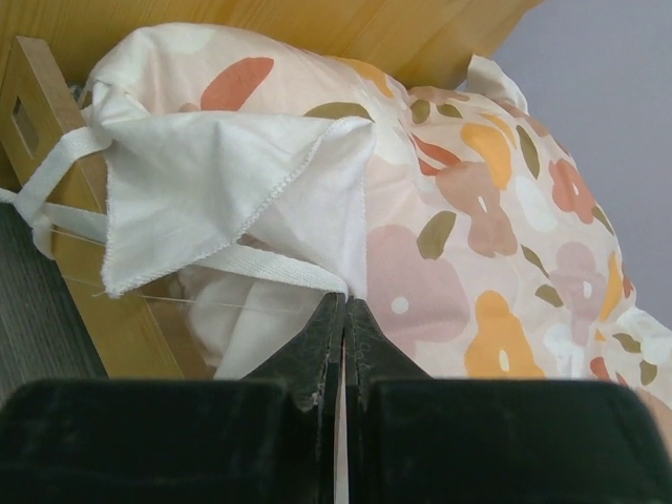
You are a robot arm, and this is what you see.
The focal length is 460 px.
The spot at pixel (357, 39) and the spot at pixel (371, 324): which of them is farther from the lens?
spot at pixel (357, 39)

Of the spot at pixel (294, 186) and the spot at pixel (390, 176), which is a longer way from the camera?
spot at pixel (390, 176)

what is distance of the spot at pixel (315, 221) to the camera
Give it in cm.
14.7

